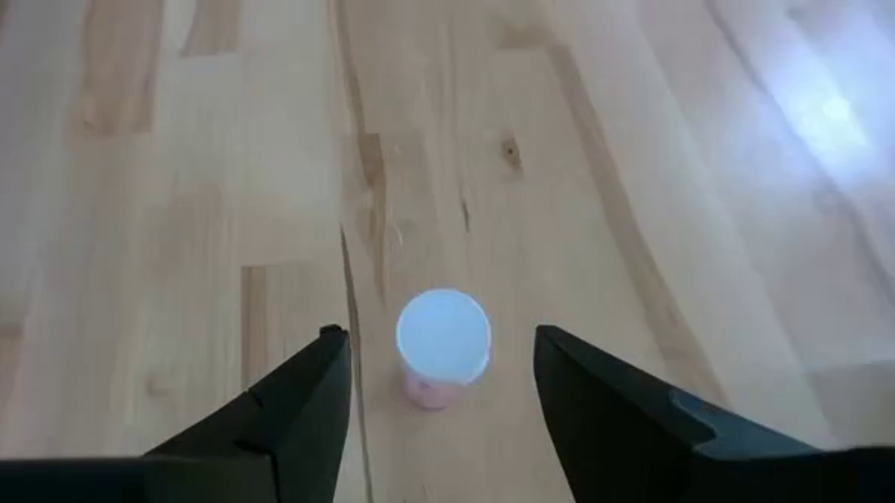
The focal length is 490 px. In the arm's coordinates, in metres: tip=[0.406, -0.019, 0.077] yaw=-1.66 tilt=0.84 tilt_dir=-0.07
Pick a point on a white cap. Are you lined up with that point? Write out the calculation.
White cap: at (442, 323)
Spot straight below the gripper: (449, 378)
Offset right in the image ~ -0.001 m
Offset up in the image ~ 0.015 m
Image right, in the arm's axes = (cos(yaw), sin(yaw)) = (cos(-1.66), sin(-1.66)) = (-0.089, -0.996)
Image up, in the arm's axes = (-sin(yaw), cos(yaw)) = (0.996, -0.089)
Move = offset right * image right + offset up * image up = -0.001 * (-0.089, -0.996) + 0.015 * (0.996, -0.089) = (0.015, 0.000) m
New position = tip + move = (0.406, -0.019) + (0.015, 0.000) = (0.421, -0.019) m
Distance to move = sqrt(0.015**2 + 0.000**2) = 0.015 m
Lined up (within 0.02 m)? 0.015 < 0.02, so yes
